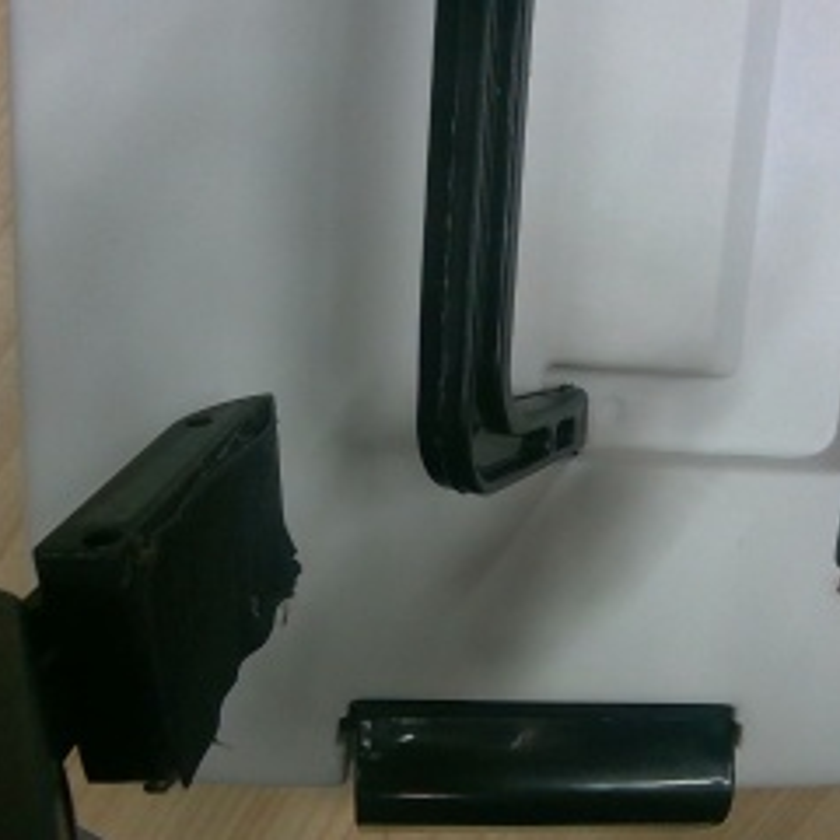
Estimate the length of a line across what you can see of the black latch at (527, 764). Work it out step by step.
Actual size ≈ 6.7 cm
Opposite edges: (348, 764), (733, 764)
Size in pixels = 733 - 348 = 385 px
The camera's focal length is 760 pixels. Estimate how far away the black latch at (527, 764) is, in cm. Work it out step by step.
Depth = focal length × actual size / size in pixels = 760 × 6.7 / 385 = 13.2 cm
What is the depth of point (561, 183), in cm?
12.4
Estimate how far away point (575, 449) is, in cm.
12.3
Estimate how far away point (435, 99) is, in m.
0.078
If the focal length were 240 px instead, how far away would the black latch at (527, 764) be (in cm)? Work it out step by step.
Depth = focal length × actual size / size in pixels = 240 × 6.7 / 385 = 4.2 cm
